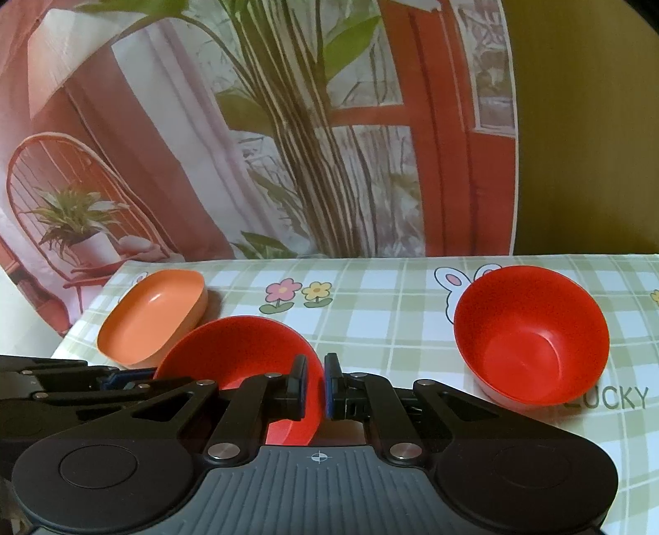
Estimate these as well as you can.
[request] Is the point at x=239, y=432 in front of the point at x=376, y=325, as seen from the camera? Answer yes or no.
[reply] Yes
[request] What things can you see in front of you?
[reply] Two red bowls, an orange dish, a patterned tablecloth and a printed backdrop with plants and a chair.
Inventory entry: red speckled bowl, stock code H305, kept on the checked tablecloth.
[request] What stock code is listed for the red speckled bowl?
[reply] H305
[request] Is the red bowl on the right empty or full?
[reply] Empty
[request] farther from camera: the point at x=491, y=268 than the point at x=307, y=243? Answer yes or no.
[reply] No
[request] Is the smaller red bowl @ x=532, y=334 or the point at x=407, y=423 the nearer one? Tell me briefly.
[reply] The point at x=407, y=423 is closest.
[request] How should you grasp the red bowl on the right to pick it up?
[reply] Pinch its rim gently
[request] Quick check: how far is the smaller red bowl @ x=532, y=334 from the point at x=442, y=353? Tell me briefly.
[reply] About 3.1 inches.
